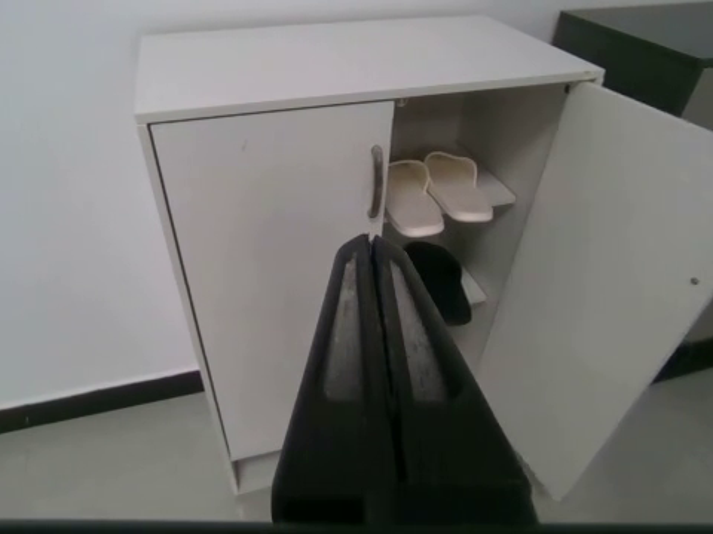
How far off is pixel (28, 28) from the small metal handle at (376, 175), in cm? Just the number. 46.2
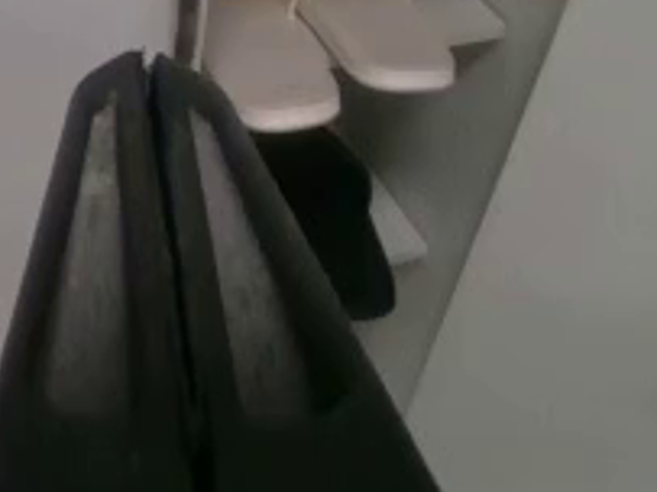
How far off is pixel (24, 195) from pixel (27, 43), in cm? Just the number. 9.0
